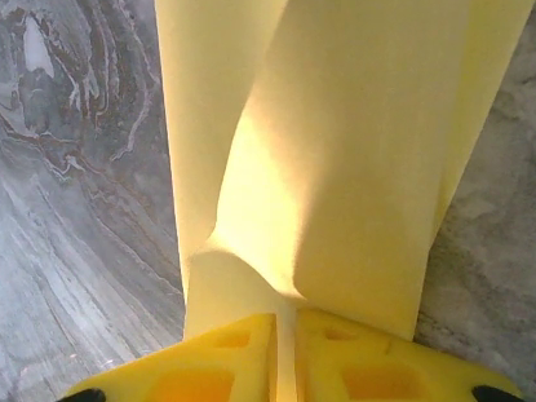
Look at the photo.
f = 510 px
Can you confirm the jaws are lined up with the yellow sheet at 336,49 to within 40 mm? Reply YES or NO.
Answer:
NO
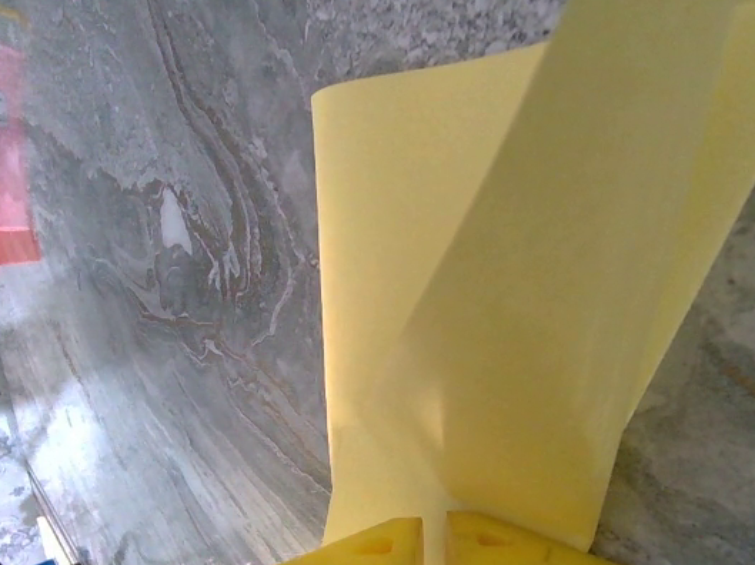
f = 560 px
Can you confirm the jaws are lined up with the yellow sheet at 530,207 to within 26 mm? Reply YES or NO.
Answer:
NO
